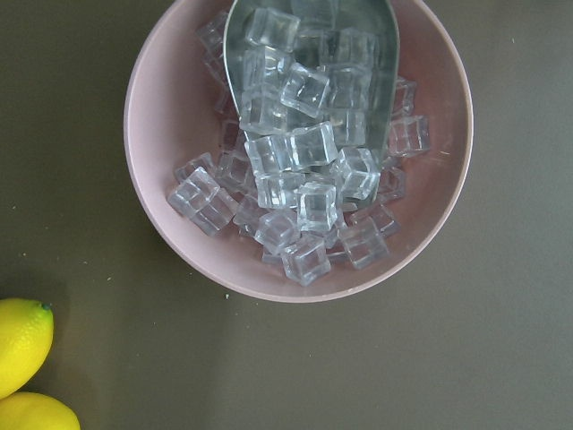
> Estimate the camera's range to the spot at pixel column 153, row 141. Use centimetres.
About 26.1 centimeters.
> Okay, the spot at pixel column 449, row 305 versus the spot at pixel column 423, row 45: which one's closer to the camera?
The spot at pixel column 423, row 45.
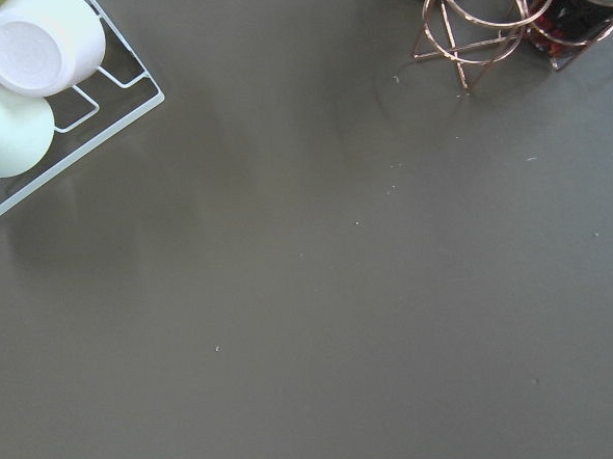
> Estimate the camera's range to the spot at pixel column 23, row 425. Use centimetres.
About 42.8 centimeters.
